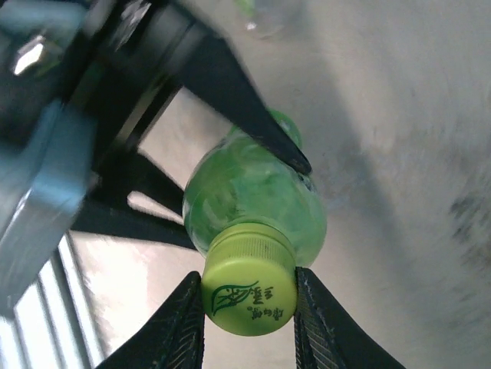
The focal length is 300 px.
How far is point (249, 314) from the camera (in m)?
0.089
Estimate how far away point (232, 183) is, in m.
0.118
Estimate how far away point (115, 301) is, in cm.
29.1
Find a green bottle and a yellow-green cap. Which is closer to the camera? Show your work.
Green bottle: pixel (255, 214), depth ~ 10.9 cm
Yellow-green cap: pixel (248, 280), depth ~ 8.6 cm
Compare the depths: 8.6 < 10.9
Closer to the camera: yellow-green cap
